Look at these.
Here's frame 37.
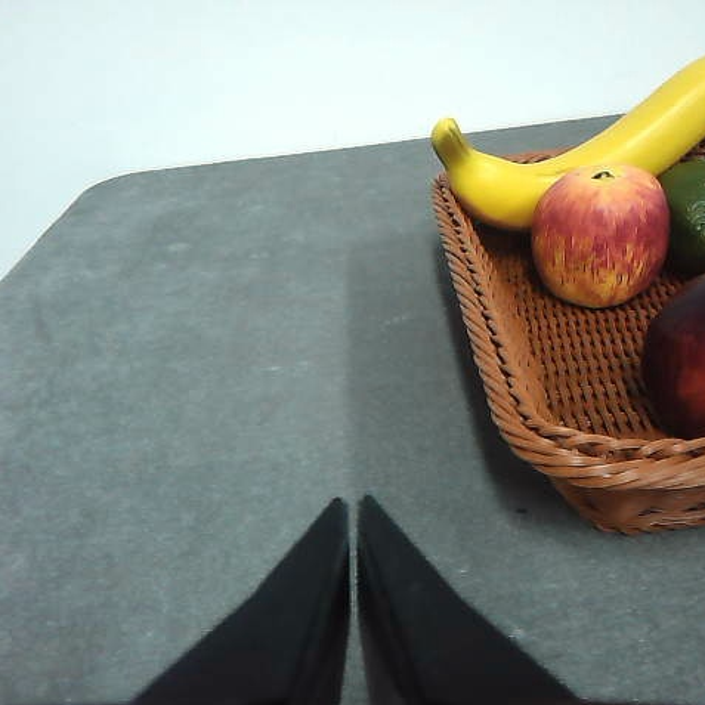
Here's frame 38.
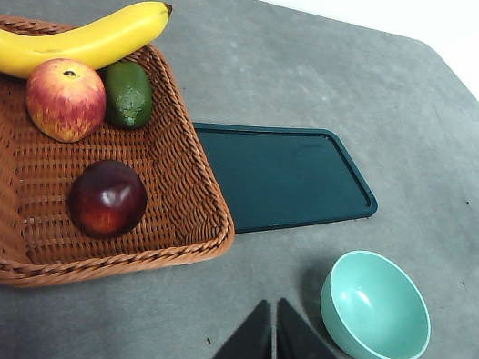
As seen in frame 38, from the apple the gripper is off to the right.
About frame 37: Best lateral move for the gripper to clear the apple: left.
